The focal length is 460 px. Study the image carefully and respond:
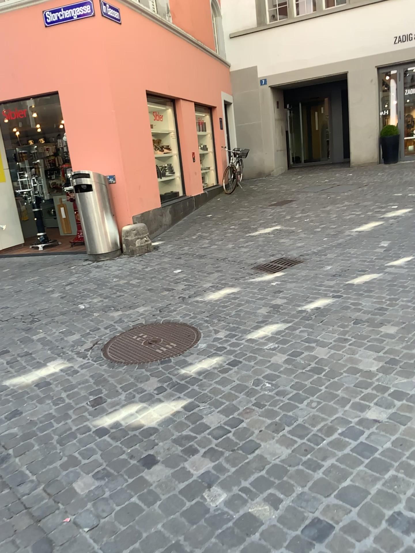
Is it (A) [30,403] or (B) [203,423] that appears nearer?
(B) [203,423]

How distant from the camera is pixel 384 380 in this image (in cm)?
250

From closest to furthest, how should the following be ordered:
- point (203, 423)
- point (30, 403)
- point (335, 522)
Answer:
1. point (335, 522)
2. point (203, 423)
3. point (30, 403)

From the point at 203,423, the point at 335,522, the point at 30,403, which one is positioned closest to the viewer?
the point at 335,522

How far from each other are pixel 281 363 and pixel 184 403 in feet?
2.24

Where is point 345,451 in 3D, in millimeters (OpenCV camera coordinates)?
(598, 768, 2002)

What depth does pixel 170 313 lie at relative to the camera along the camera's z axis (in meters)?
4.10

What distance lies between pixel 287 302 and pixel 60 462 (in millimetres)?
2306

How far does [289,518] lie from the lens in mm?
1698

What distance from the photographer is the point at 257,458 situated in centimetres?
205

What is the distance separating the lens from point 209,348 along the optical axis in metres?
3.27

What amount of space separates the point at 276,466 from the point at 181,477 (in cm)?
41

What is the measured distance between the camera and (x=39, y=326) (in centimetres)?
423

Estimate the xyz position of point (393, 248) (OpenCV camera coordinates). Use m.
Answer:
(1.99, -0.28, 4.94)

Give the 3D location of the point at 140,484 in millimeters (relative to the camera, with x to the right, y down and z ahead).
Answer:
(-294, 907, 1996)

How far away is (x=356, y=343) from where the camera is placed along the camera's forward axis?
297cm

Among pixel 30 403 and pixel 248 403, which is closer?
pixel 248 403

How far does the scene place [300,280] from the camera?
176 inches

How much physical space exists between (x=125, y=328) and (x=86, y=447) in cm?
162

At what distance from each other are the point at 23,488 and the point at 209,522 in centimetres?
91

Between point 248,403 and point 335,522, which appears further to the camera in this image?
point 248,403

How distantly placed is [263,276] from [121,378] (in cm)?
222

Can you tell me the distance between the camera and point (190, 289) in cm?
473
